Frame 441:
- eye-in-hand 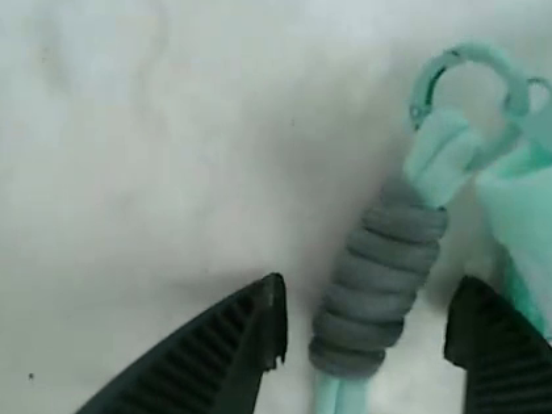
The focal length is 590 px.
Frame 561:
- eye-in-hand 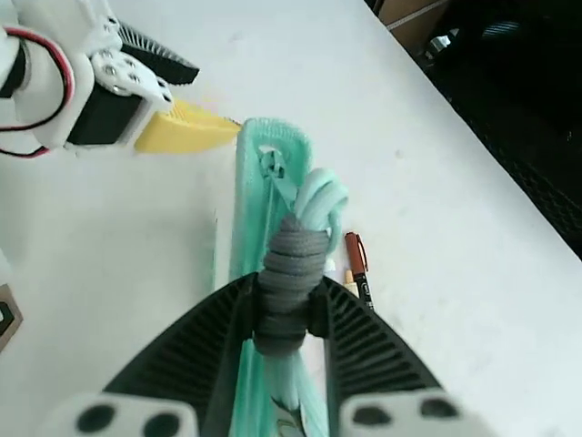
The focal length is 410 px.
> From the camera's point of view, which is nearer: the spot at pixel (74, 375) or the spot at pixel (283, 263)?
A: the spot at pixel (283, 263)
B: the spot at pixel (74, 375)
A
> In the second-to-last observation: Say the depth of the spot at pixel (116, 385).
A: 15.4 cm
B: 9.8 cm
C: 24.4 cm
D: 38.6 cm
B
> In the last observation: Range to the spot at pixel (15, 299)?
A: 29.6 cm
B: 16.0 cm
A
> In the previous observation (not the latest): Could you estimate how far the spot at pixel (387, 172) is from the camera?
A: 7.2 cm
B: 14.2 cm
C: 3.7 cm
B
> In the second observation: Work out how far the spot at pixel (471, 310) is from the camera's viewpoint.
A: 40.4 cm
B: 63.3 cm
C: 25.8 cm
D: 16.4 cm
A
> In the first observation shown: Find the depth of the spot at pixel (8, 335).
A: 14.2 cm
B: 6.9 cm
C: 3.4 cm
A
